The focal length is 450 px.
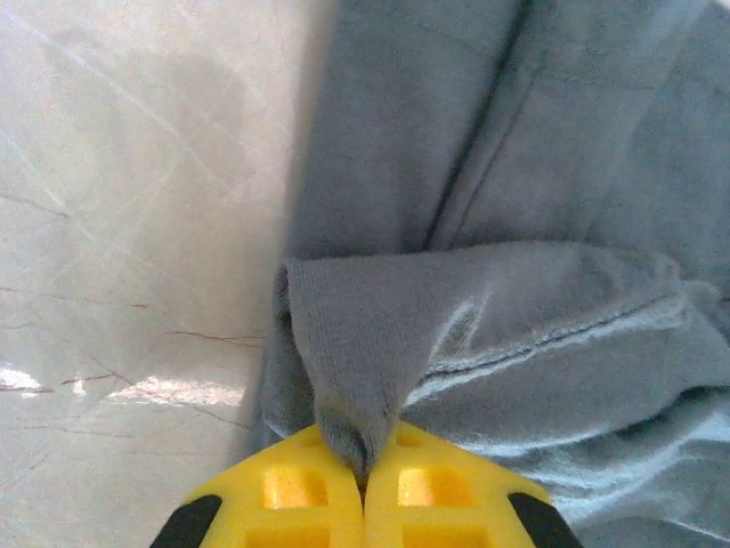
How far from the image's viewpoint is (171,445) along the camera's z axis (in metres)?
0.109

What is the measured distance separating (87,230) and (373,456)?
7.0 centimetres

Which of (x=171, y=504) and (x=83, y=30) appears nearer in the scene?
(x=83, y=30)

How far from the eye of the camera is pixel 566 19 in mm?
111

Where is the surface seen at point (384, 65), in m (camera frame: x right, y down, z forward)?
(0.006, -0.047, 0.100)

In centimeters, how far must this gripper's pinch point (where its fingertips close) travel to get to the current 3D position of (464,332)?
3.2

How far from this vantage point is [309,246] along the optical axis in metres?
0.105

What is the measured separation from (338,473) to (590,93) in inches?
4.52

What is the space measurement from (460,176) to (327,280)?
0.151ft

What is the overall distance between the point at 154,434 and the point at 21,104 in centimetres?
7.5

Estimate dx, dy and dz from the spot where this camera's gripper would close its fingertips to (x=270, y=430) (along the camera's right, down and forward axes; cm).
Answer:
(-2.3, 0.4, 2.0)

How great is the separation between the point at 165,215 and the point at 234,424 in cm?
5.5

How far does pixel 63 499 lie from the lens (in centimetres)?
10.3

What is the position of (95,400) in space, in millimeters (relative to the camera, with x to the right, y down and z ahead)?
(-59, 28, 99)

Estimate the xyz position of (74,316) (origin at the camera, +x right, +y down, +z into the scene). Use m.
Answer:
(-0.059, 0.009, 0.093)

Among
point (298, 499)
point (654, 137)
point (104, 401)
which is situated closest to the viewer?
point (298, 499)

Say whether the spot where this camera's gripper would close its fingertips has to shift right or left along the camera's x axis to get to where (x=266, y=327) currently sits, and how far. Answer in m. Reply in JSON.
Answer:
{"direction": "left", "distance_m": 0.023}

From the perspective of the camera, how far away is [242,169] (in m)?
0.096

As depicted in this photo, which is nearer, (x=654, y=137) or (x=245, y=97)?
(x=245, y=97)

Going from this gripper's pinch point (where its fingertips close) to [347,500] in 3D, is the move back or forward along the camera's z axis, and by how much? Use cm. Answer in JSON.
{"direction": "back", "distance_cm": 3.1}

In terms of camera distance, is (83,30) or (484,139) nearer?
(83,30)

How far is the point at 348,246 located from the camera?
0.353 ft

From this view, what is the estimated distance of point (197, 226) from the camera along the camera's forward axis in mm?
96

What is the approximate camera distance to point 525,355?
101 millimetres

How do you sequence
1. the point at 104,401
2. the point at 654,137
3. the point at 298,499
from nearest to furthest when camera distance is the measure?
the point at 298,499 < the point at 104,401 < the point at 654,137

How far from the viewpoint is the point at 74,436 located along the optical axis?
100mm

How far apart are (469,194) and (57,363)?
101 millimetres
